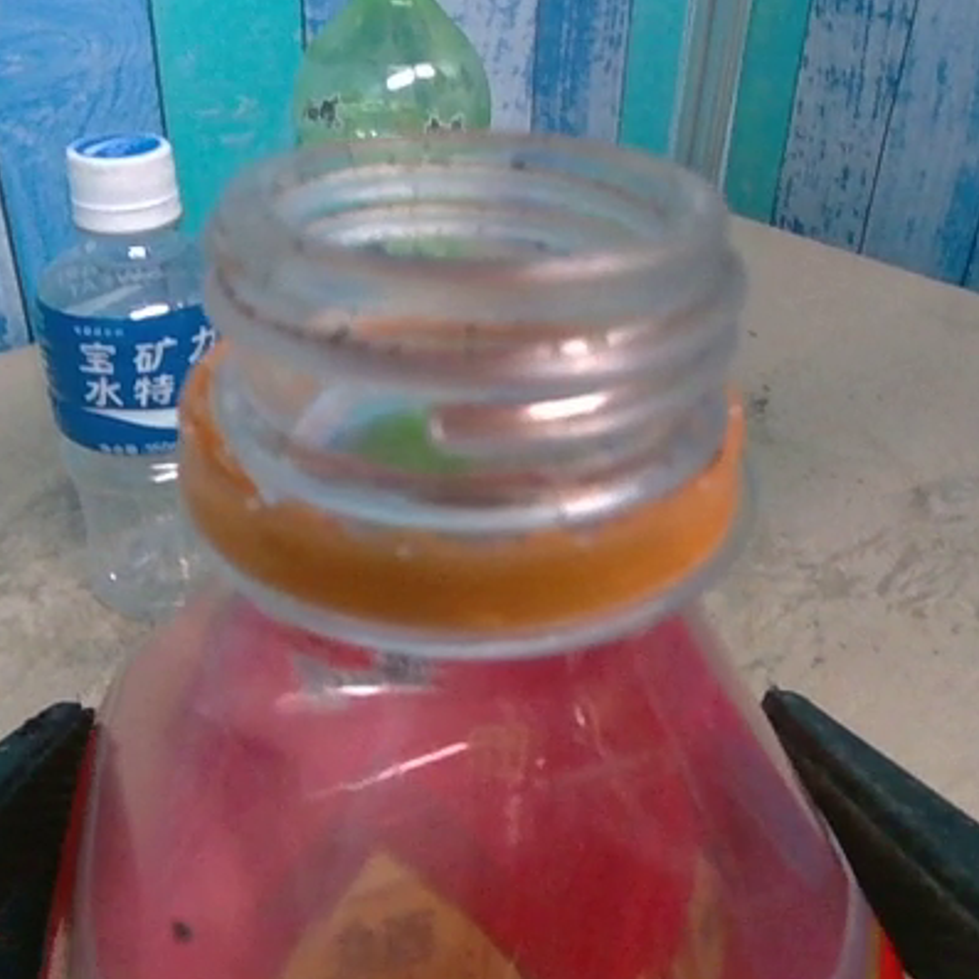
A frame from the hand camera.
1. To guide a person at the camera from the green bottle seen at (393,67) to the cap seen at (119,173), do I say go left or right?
Left
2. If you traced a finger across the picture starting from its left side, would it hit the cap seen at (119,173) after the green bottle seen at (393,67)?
No
